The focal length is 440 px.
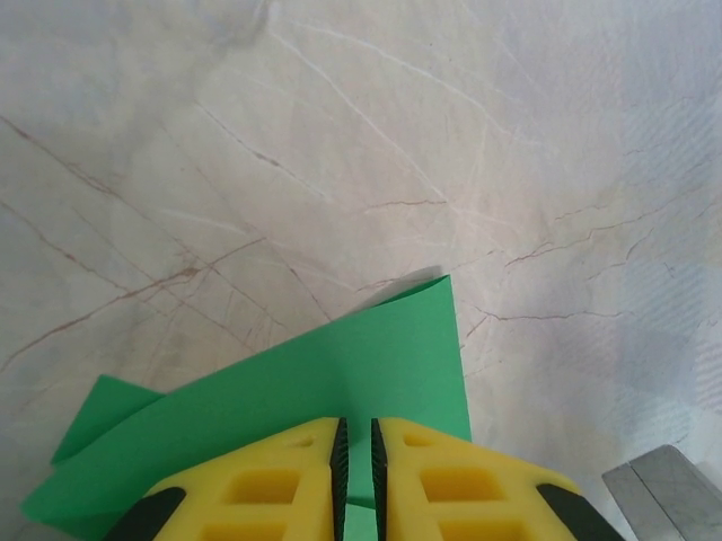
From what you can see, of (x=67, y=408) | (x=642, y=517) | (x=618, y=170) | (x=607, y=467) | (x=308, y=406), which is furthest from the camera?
(x=607, y=467)

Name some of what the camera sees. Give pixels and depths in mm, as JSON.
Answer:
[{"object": "paper", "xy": [339, 372], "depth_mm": 92}]

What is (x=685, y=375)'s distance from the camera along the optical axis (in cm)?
24.5

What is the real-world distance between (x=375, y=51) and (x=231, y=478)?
8.2 cm

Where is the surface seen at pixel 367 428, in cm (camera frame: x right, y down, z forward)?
(0.3, 3.5, 9.9)

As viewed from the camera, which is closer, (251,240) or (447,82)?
(251,240)

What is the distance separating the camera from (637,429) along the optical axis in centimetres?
21.0

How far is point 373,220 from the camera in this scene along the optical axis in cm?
9.4

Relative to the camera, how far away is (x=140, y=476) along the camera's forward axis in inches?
2.80

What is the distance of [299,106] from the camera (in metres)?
0.080

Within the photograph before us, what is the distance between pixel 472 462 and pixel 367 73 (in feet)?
0.244

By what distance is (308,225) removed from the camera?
8.5 centimetres

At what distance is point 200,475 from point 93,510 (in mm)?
18

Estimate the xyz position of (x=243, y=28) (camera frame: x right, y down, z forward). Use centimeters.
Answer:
(-1.8, -4.0, 7.2)

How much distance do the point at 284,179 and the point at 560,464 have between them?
151 millimetres

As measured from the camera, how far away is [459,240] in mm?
112

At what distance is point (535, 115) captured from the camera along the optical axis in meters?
0.126

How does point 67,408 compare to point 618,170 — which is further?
point 618,170
